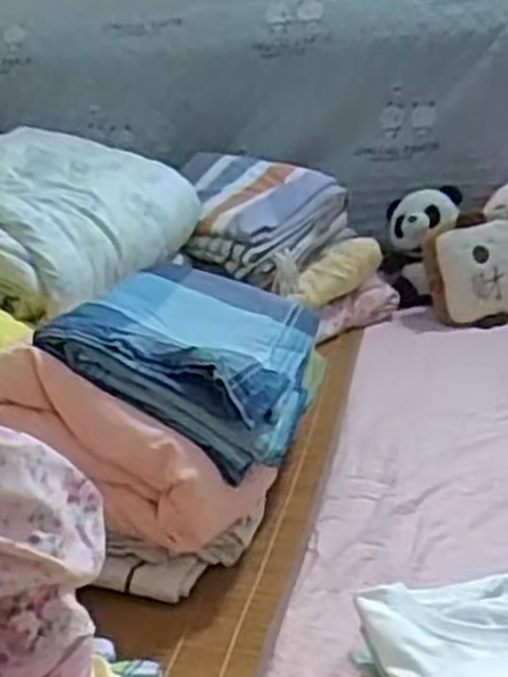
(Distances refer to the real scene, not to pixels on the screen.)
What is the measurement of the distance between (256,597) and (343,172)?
3.399 feet

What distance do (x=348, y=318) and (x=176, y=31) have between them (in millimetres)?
663

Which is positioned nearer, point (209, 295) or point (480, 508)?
point (480, 508)

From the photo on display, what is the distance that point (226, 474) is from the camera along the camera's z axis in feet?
3.141

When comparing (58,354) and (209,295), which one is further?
(209,295)

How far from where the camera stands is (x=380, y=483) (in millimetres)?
1162

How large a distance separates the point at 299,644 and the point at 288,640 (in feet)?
0.041

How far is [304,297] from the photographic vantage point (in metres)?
1.632

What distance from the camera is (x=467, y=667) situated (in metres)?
0.715

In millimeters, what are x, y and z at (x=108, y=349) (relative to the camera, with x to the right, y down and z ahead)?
(-155, 12, 943)

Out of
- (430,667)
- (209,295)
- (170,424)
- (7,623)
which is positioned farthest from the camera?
(209,295)

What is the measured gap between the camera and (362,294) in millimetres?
1733

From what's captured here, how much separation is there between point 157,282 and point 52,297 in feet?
0.459

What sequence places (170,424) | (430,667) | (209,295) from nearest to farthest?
1. (430,667)
2. (170,424)
3. (209,295)

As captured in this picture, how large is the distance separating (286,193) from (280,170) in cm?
5.4

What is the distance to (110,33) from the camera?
180.3 cm

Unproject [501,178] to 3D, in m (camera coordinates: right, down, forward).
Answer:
(0.510, -0.330, 1.904)

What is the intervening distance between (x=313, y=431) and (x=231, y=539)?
283 millimetres

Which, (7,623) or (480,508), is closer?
(7,623)

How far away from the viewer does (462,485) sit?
3.782 feet

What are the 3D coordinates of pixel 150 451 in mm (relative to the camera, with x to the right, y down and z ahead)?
(-106, 116, 906)

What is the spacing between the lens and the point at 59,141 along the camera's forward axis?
4.952 feet

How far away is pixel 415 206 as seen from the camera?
70.87 inches
